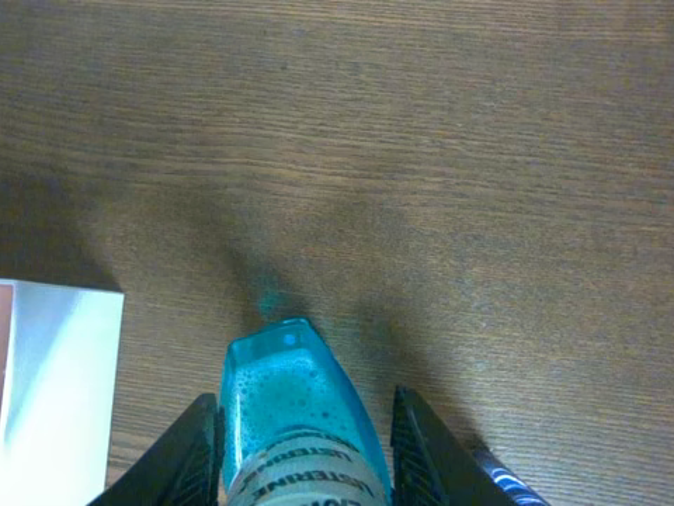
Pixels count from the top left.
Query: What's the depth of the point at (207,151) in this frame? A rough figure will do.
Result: 250 millimetres
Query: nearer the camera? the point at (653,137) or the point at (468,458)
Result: the point at (468,458)
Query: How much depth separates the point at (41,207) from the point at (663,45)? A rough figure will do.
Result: 42 millimetres
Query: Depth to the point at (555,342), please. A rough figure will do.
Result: 249 millimetres
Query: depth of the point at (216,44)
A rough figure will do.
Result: 259 millimetres
